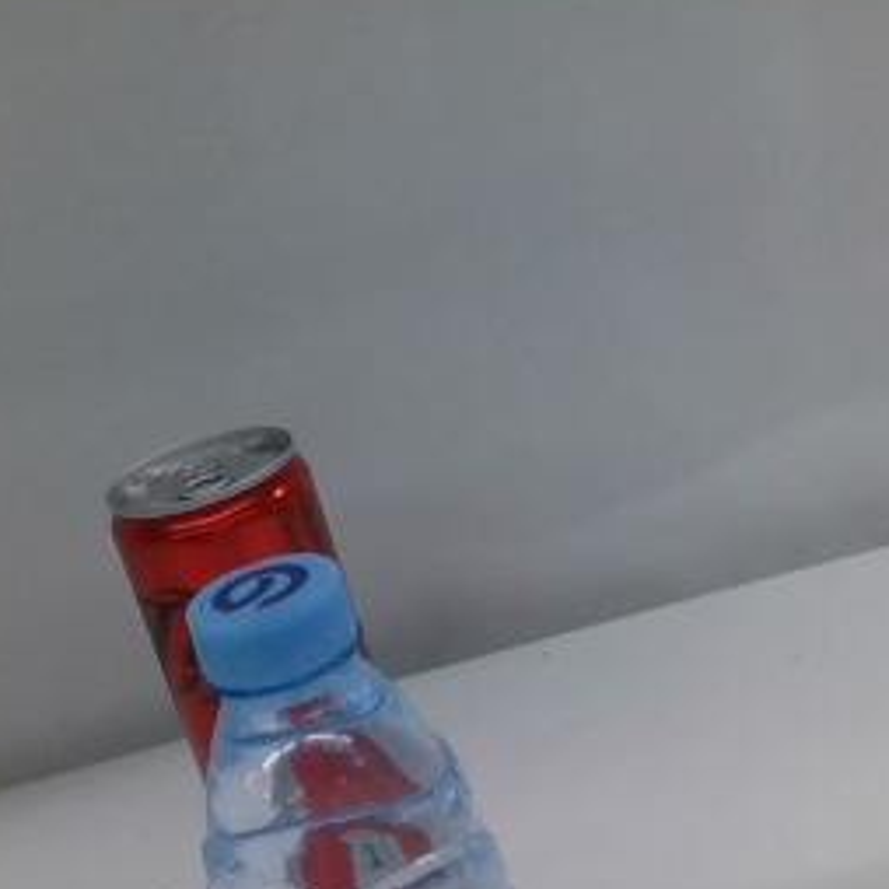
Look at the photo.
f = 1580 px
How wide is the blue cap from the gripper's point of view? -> 2.9 centimeters.
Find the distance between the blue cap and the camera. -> 29.5 centimeters.
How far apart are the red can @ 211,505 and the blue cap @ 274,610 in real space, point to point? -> 12.3 centimeters.
